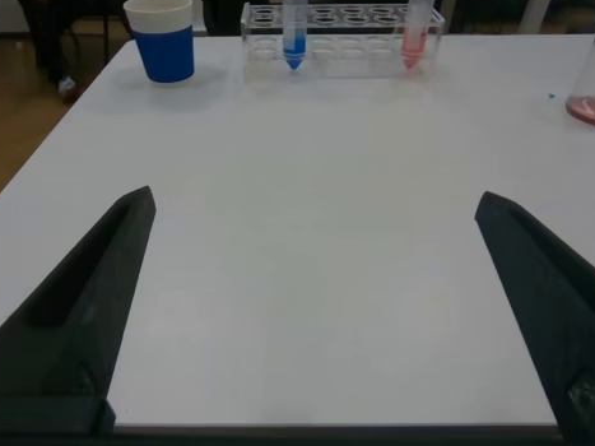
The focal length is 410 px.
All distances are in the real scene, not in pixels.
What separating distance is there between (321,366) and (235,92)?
0.359 meters

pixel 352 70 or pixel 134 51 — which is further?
pixel 134 51

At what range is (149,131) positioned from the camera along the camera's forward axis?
1.384ft

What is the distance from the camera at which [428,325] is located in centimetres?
25.9

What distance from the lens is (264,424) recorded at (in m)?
0.212

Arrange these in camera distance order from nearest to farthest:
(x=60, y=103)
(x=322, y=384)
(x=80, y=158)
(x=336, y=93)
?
(x=322, y=384) < (x=80, y=158) < (x=336, y=93) < (x=60, y=103)

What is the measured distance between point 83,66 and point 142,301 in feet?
8.309

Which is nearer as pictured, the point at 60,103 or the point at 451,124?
the point at 451,124

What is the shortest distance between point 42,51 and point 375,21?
6.546 feet

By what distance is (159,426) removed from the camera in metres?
0.210

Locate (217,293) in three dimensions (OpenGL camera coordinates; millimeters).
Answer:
(-54, -47, -272)

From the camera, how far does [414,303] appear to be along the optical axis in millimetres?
271

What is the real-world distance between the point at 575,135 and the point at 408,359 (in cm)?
33.4

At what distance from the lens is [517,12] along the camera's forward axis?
2.975 m

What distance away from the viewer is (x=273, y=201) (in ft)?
1.127

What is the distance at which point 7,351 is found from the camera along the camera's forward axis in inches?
2.88

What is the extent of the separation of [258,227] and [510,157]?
254 millimetres

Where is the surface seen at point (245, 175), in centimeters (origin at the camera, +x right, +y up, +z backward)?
(-4.8, 4.3, -37.0)

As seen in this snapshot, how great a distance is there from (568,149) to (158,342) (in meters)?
0.410

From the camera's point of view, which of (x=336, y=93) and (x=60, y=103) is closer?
(x=336, y=93)

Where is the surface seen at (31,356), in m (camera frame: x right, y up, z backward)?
(-0.049, -0.024, -0.073)

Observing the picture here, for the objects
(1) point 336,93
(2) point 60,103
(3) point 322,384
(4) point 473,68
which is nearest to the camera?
(3) point 322,384

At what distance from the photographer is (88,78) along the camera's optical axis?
7.200 feet
